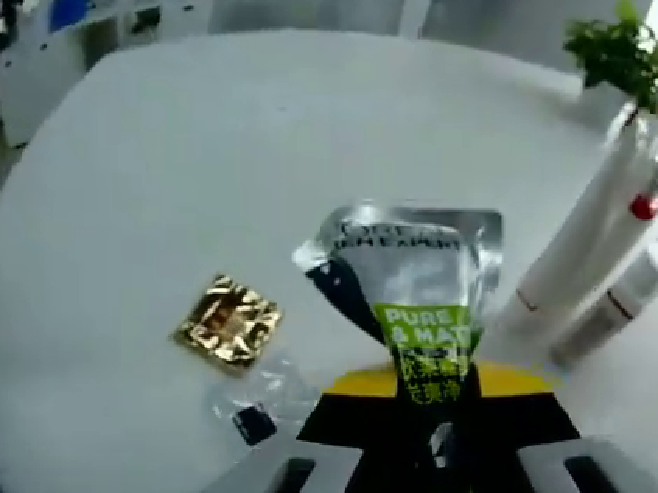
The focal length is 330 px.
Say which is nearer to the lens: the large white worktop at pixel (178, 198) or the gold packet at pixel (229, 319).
The gold packet, I think.
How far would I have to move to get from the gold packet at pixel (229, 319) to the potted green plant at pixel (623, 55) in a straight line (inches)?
Looks like 38.4 in.
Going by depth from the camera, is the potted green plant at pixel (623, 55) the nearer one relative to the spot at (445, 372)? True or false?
false
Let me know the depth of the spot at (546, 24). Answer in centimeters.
Close to 163.3 cm.
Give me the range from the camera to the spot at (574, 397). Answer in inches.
7.0 in.
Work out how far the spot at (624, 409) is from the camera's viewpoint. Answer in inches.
Roughly 6.3 in.
